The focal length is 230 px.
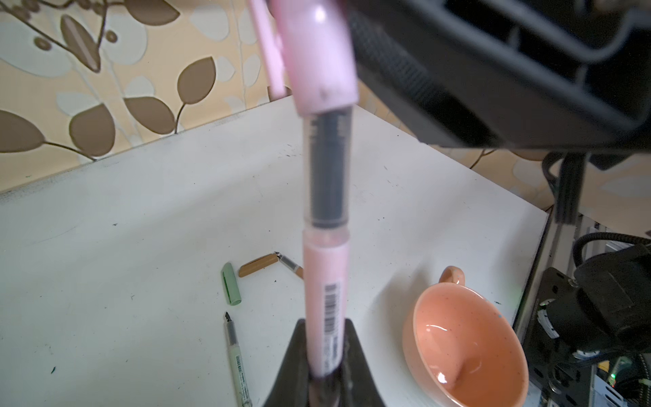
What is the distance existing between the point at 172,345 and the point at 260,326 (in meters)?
0.103

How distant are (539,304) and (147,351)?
0.539 m

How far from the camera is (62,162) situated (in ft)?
1.444

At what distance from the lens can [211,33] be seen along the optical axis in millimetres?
503

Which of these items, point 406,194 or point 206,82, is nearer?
point 406,194

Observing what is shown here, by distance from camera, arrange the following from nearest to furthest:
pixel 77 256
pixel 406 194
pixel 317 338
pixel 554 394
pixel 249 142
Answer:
pixel 317 338, pixel 554 394, pixel 77 256, pixel 406 194, pixel 249 142

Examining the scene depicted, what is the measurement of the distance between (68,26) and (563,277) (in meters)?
0.895

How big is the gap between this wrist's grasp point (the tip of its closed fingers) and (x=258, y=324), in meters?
0.240

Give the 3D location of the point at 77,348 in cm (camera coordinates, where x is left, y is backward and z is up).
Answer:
(28.6, -26.1, -15.7)

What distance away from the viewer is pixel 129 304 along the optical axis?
0.295 metres

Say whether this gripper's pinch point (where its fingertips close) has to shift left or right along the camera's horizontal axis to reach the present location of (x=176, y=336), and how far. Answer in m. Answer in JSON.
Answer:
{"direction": "left", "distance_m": 0.181}

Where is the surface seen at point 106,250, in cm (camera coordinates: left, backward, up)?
(32.6, -33.8, -6.7)

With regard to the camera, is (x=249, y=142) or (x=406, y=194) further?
(x=249, y=142)

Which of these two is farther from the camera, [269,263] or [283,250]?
[283,250]

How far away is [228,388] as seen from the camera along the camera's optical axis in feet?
0.830

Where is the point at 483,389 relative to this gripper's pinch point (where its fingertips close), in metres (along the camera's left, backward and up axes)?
(-0.172, -0.150, -0.137)

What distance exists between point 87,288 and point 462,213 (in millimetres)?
625

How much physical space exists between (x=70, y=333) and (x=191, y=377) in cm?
15.8

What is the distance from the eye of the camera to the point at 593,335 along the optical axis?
277 millimetres

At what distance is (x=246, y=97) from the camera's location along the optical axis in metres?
0.641

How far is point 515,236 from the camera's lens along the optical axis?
0.437 metres

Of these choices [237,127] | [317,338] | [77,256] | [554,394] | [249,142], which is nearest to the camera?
[317,338]

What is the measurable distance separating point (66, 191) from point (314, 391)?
0.564 m

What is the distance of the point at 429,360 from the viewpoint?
286 millimetres

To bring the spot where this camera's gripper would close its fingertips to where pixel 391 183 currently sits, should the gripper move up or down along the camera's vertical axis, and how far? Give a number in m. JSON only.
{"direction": "up", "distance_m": 0.089}

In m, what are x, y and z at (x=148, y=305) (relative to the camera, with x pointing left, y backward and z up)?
(0.233, -0.297, -0.126)

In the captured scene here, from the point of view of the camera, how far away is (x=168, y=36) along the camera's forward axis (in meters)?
0.455
